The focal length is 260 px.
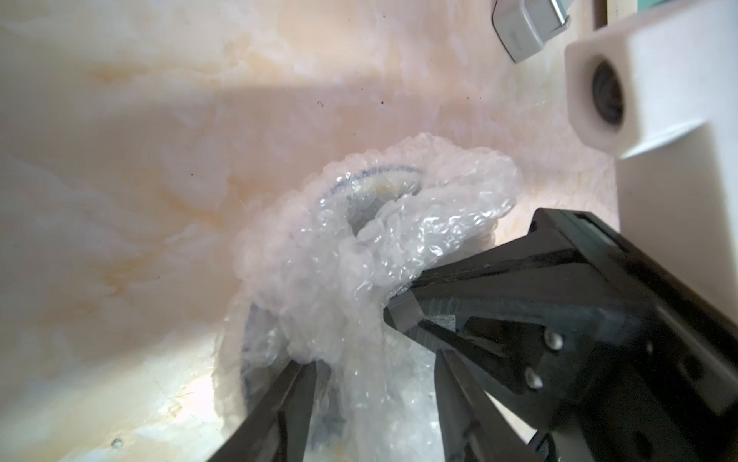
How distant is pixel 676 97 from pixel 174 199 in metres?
0.163

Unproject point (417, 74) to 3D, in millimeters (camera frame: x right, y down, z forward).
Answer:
(32, -96, 176)

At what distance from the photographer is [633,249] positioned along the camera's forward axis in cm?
10.0

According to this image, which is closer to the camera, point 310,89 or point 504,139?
point 310,89

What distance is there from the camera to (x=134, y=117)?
0.326ft

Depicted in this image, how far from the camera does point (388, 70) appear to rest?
6.41 inches

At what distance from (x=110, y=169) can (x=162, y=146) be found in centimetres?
1.9

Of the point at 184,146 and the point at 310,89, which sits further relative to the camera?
the point at 310,89

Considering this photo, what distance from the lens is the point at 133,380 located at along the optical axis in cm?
10.3

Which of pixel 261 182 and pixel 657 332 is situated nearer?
pixel 657 332

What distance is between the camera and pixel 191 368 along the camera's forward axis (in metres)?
0.114

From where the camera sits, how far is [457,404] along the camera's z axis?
74mm

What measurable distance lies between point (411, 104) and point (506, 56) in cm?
13.1

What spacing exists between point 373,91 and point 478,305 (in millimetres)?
126

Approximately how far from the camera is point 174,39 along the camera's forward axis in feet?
0.343

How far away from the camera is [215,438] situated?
12.0cm

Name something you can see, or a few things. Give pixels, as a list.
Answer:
- bowl (374, 185)

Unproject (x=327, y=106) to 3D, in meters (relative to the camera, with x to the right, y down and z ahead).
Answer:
(-0.024, -0.061, 0.141)
